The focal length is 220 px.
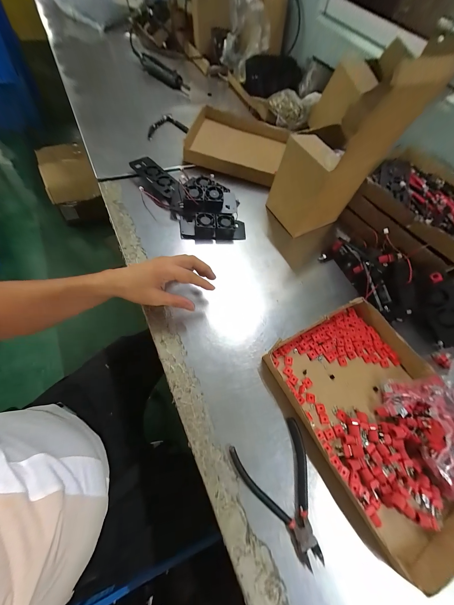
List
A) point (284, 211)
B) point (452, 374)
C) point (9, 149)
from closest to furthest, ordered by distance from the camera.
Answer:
point (452, 374) → point (284, 211) → point (9, 149)

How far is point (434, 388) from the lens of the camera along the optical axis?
332mm

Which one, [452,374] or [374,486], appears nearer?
[374,486]

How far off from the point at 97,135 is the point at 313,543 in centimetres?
97.3

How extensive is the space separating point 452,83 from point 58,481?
3.344 feet

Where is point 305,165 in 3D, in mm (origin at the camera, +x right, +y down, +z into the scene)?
(136, -238, 386)

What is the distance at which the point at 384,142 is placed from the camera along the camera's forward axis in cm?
35.5

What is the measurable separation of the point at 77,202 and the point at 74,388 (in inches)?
53.59

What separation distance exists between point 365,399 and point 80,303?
18.49 inches

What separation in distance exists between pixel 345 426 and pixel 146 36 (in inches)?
56.28

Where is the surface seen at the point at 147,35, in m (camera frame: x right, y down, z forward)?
(-0.313, -1.052, 0.872)

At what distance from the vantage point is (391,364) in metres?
0.387

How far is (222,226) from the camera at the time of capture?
0.461 m

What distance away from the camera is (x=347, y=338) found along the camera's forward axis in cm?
39.2

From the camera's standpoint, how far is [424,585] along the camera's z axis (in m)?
0.238

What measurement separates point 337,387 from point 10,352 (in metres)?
1.259

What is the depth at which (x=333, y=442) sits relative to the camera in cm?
31.1

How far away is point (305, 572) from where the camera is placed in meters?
0.247

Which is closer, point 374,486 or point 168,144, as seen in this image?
point 374,486

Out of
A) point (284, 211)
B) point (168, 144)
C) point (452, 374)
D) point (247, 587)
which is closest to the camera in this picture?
point (247, 587)

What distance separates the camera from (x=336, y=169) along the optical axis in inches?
14.58

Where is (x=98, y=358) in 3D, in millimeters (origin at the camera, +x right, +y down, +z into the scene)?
(-327, 142, 547)

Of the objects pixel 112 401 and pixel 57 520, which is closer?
pixel 57 520
